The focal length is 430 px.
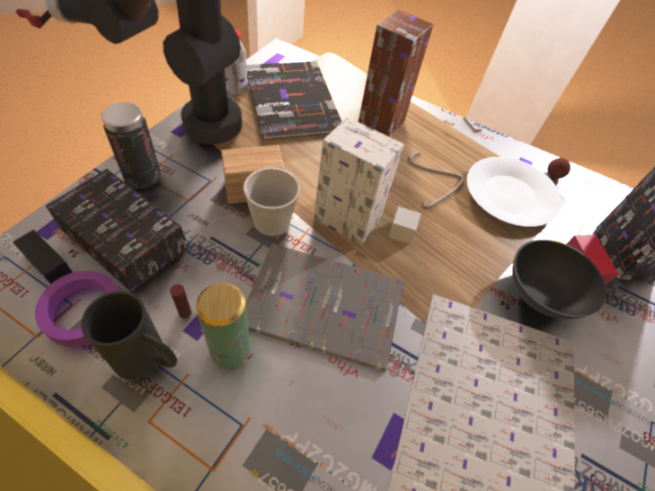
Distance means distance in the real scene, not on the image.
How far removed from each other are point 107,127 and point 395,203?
47.2 centimetres

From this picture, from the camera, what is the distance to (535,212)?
77.7cm

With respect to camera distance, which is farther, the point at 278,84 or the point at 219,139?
the point at 278,84

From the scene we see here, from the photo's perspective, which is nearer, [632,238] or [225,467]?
[225,467]

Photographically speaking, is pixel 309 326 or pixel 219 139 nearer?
pixel 309 326

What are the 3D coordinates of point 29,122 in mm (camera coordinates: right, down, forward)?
(-1423, -587, 2041)

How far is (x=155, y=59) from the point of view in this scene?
2.435 m

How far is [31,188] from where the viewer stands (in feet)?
5.949

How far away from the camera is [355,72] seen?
3.253 ft

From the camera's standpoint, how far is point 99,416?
1.690 ft

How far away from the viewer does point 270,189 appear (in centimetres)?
70.0

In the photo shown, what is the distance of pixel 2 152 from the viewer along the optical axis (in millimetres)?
1915

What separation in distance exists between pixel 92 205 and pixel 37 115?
1.887m

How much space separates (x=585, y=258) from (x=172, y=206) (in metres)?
0.657

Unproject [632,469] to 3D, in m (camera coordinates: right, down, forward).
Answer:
(0.376, 0.275, 0.545)

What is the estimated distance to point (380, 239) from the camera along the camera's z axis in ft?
2.347

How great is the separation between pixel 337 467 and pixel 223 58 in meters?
0.621
